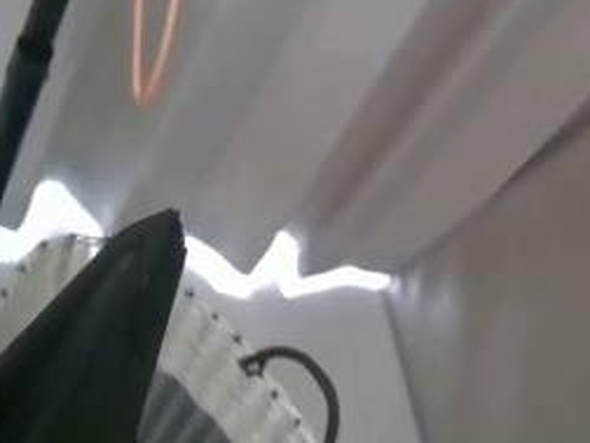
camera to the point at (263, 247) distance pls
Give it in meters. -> Measured from the camera, the point at (263, 247) is 1.505 m away.
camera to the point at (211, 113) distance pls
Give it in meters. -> Measured from the camera, the point at (211, 113) is 1.231 m away.
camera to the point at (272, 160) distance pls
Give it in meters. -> Measured from the camera, the point at (272, 160) is 1.326 m away.
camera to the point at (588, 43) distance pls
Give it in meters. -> Measured from the camera, the point at (588, 43) is 1.192 m away.
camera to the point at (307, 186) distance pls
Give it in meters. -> Measured from the camera, the point at (307, 186) is 1.389 m away.
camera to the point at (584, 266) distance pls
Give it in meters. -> Measured from the camera, the point at (584, 266) is 1.297 m away.
